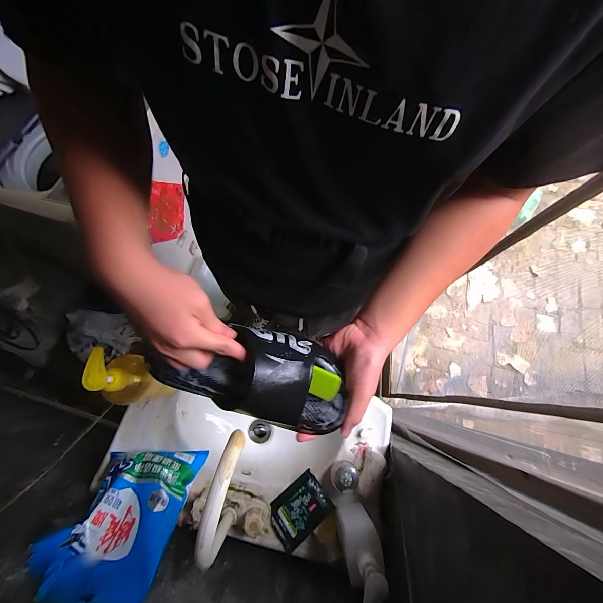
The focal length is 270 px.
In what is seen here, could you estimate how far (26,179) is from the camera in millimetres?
806

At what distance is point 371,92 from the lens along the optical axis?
166 mm

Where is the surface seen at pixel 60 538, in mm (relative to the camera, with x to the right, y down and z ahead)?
(-361, 354, 404)

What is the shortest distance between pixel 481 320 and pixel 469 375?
1.075 feet

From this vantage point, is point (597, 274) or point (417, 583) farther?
point (597, 274)

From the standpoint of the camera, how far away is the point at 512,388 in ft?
4.430

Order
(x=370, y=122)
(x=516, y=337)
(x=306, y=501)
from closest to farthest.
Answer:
1. (x=370, y=122)
2. (x=306, y=501)
3. (x=516, y=337)

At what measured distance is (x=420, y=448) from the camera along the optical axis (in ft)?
2.139

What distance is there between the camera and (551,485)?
0.397 metres

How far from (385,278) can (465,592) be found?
0.371 metres

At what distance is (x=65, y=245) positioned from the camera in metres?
1.203

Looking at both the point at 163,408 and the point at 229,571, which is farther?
the point at 163,408

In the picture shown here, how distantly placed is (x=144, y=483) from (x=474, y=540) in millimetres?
519

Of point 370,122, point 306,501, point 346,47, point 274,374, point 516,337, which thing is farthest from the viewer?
point 516,337

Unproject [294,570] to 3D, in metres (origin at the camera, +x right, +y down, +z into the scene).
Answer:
(-0.014, 0.498, 0.501)

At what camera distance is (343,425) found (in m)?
0.348

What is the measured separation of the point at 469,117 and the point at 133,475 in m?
0.684

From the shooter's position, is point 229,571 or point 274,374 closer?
point 274,374

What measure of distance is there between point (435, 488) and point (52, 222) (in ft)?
5.164

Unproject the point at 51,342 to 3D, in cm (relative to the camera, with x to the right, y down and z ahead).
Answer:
(-105.6, 17.1, 114.1)

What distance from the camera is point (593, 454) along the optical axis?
16.15 inches

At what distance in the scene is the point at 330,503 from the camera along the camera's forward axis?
56.0 centimetres

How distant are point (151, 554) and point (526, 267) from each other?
2036mm
